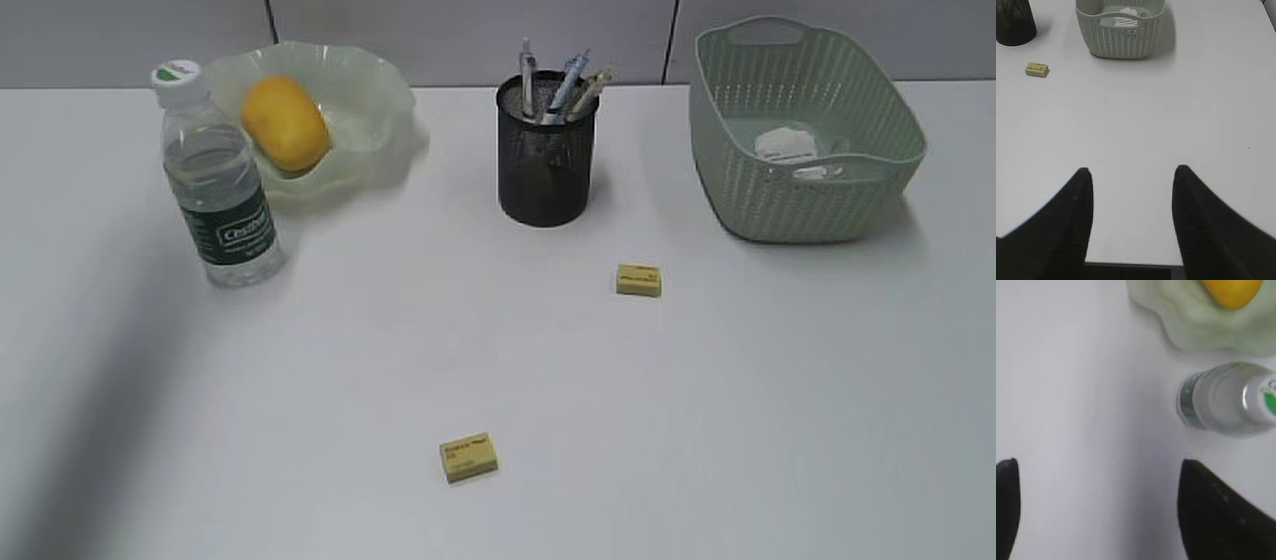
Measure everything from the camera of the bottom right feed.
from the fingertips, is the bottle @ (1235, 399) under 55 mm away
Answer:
No.
